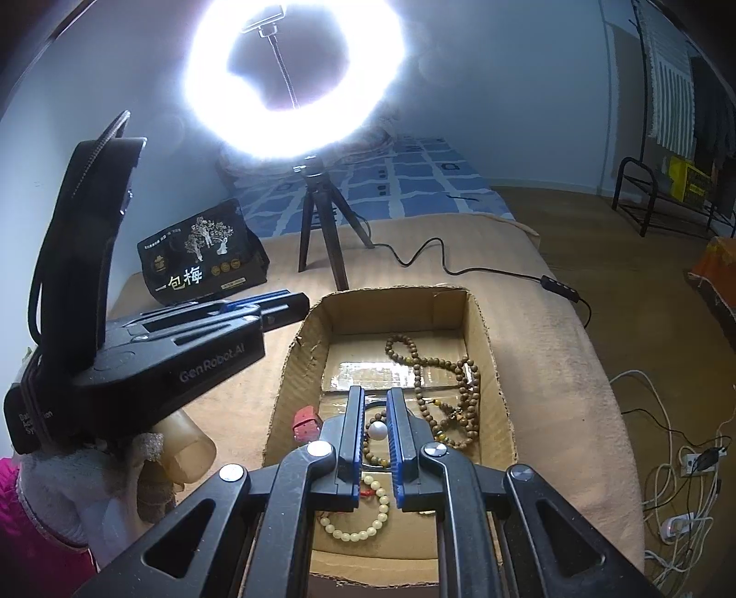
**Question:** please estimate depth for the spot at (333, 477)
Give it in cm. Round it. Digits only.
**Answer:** 7

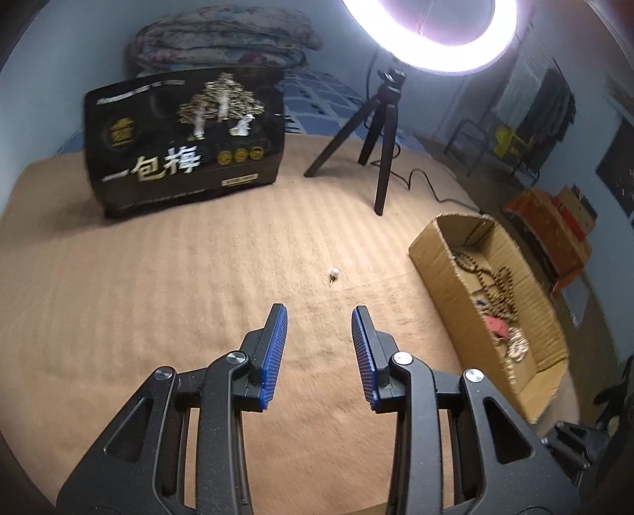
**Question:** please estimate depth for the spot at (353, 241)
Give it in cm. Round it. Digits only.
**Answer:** 29

